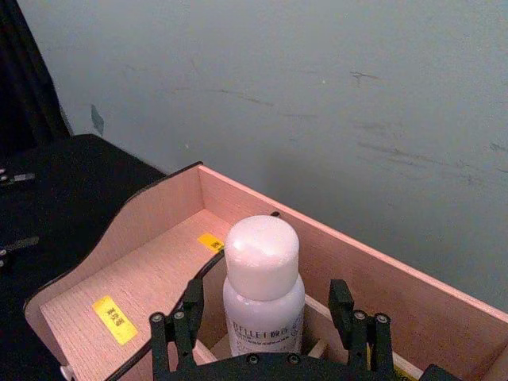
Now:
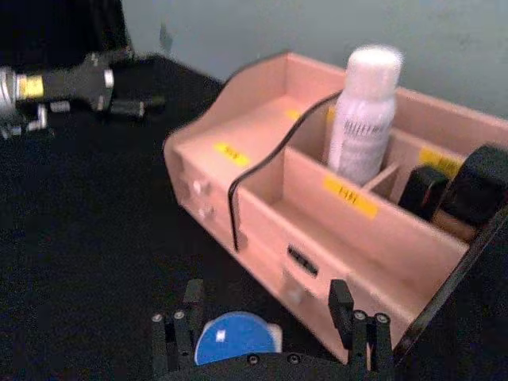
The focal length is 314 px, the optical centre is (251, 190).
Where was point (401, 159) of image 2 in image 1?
[327, 337]
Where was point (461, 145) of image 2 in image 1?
[406, 307]
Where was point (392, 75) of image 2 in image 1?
[285, 271]
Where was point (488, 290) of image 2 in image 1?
out of view
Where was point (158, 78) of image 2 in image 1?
[85, 165]
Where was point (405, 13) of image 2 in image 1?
[328, 119]
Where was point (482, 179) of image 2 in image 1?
out of view
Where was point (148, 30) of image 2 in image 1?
[81, 109]
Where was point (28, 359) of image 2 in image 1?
out of view
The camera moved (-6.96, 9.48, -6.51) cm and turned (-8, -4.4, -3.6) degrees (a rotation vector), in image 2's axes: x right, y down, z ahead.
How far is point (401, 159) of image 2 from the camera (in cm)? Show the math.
Match in image 1: (327, 337)
Lens distortion: small
Corrected for the turn = (327, 337) rotated by (8, 4.4, 3.6) degrees = (340, 294)
Shift in y = 294 − 159 = 135 px
Pixels from centre = 294 − 190 = 104 px
Depth = (focal length × move down − pixels from centre × move ahead) ÷ shift = (314 × 9.48 − 104 × (-6.51)) ÷ 135 = (2976.72 − (-677.04)) ÷ 135 = 3653.76 ÷ 135 = 27.1 cm
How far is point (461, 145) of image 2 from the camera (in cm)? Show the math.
Match in image 1: (406, 307)
Lens distortion: small
Corrected for the turn = (406, 307) rotated by (8, 4.4, 3.6) degrees = (423, 273)
Shift in y = 273 − 145 = 128 px
Pixels from centre = 273 − 190 = 83 px
Depth = (focal length × move down − pixels from centre × move ahead) ÷ shift = (314 × 9.48 − 83 × (-6.51)) ÷ 128 = (2976.72 − (-540.33)) ÷ 128 = 3517.05 ÷ 128 = 27.5 cm
